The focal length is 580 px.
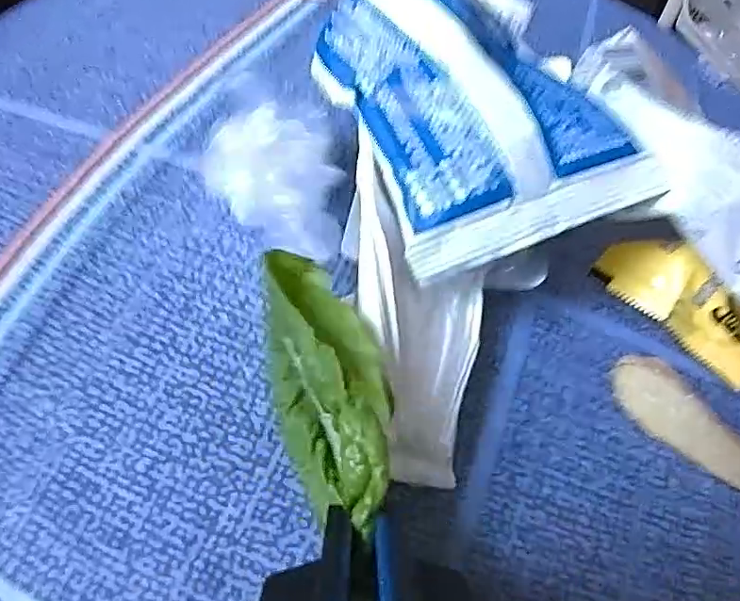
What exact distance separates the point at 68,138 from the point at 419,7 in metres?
0.14

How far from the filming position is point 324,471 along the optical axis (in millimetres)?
116

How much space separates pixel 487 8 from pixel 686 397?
0.15 metres

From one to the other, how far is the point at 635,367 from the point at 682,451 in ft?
0.11

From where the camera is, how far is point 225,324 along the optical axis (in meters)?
0.16

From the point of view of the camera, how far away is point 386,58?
0.17 metres

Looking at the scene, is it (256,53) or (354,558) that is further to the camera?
(256,53)

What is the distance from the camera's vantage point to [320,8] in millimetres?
279

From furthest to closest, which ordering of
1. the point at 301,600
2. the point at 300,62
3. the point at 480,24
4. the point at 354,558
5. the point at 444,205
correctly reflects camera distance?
the point at 300,62 > the point at 480,24 > the point at 444,205 > the point at 354,558 > the point at 301,600

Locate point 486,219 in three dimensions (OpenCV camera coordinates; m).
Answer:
(0.031, -0.022, 0.151)

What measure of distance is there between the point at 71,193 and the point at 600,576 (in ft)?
0.68

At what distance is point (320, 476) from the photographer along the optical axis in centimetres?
11.7

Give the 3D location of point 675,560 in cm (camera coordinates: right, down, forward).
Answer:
(9.1, 7.4, 14.2)

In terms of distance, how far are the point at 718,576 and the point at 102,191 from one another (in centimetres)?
24.0

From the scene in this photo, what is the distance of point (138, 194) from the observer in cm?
18.7

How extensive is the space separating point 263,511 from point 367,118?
0.12 m

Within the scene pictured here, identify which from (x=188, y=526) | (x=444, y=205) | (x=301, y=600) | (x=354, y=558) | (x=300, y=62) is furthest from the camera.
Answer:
(x=300, y=62)

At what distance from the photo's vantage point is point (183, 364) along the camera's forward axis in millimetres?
154

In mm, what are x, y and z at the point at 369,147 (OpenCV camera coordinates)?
(0, -44, 165)

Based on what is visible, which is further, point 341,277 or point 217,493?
point 341,277

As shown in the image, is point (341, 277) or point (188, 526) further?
point (341, 277)

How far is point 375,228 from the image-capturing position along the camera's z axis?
0.496 feet

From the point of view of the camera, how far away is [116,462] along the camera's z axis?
13.5 centimetres
